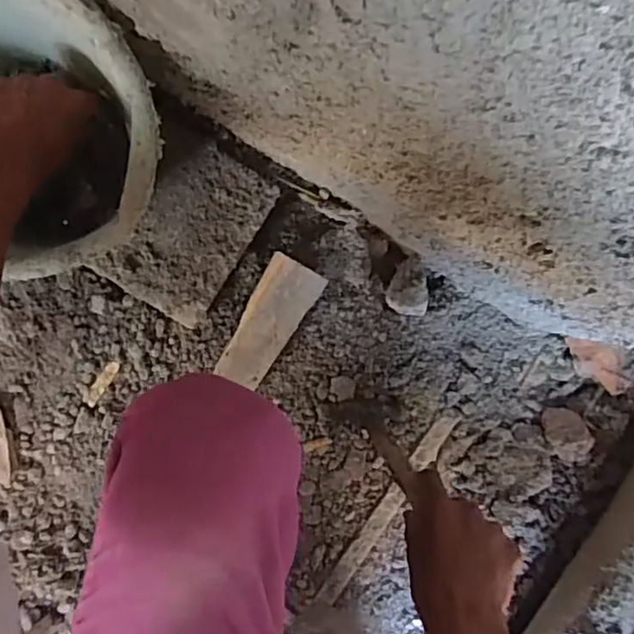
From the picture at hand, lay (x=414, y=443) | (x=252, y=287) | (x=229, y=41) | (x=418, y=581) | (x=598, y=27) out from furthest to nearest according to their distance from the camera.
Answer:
(x=414, y=443), (x=252, y=287), (x=418, y=581), (x=229, y=41), (x=598, y=27)

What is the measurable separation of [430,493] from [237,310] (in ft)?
0.941

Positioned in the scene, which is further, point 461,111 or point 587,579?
point 587,579

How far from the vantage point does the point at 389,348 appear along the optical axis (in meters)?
0.711

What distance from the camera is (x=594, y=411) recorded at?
779 millimetres

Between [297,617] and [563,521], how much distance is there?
1.161 feet

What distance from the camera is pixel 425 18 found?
255mm

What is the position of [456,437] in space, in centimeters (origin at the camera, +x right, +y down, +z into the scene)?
(16.7, 14.7, 74.9)

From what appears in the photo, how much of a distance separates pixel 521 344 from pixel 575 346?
6.1 centimetres

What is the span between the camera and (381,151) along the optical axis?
43.3 cm

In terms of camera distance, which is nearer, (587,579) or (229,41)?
(229,41)

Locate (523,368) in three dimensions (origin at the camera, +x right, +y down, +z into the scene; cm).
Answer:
(24.9, 6.3, 75.7)

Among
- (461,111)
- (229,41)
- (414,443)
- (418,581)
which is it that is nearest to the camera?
(461,111)

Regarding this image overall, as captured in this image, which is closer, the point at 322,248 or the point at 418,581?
the point at 418,581

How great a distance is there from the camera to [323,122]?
44.7cm

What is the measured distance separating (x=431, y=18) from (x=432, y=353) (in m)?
0.504

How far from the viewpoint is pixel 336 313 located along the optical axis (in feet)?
2.278

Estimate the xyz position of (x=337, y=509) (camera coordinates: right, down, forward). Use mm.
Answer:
(23, 233, 731)

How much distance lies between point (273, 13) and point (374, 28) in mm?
66

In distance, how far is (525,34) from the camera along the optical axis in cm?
22.9

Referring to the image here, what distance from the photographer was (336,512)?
73.1 centimetres

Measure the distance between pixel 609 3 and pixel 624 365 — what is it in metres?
0.648

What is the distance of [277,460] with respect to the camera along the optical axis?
15.22 inches
